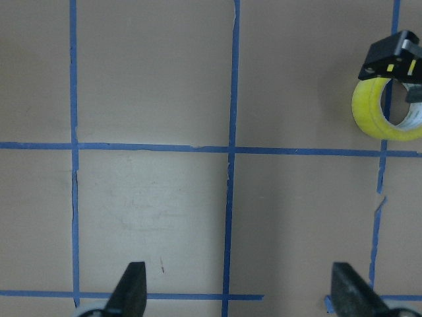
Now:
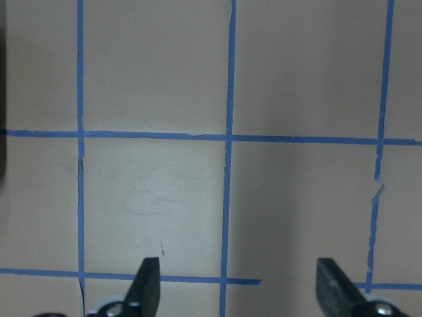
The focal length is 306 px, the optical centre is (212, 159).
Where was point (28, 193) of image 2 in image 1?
[16, 209]
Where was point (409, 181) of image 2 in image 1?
[410, 193]
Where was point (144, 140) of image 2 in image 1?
[143, 152]
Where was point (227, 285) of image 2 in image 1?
[229, 301]
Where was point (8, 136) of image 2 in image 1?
out of view
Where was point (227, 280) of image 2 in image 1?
[229, 296]
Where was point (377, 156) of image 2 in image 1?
[380, 168]
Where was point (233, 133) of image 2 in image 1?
[236, 145]
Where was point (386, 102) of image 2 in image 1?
[390, 114]
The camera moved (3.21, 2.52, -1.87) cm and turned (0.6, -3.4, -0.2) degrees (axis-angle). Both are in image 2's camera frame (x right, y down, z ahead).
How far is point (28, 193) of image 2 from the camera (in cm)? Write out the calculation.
In image 1: (16, 209)
Lens distortion: small
Corrected for the turn = (16, 209) rotated by (-0.6, 3.4, 0.2) degrees = (40, 210)
Parallax in y = 210 - 193 = 17 px
Pixels from centre = 210 - 159 = 51 px
Depth = (focal length × move down - pixels from centre × move ahead) / parallax = (306 × 2.52 - 51 × (-1.87)) / 17 = (771.12 - (-95.37)) / 17 = 866.49 / 17 = 51.0 cm
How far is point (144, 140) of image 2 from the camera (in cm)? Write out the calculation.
In image 1: (143, 152)
Lens distortion: small
Corrected for the turn = (143, 152) rotated by (-0.6, 3.4, 0.2) degrees = (162, 155)
Parallax in x = 162 - 144 = 18 px
Pixels from centre = 162 - 212 = -50 px
Depth = (focal length × move right - pixels from centre × move ahead) / parallax = (306 × 3.21 - (-50) × (-1.87)) / 18 = (982.26 - 93.5) / 18 = 888.76 / 18 = 49.4 cm
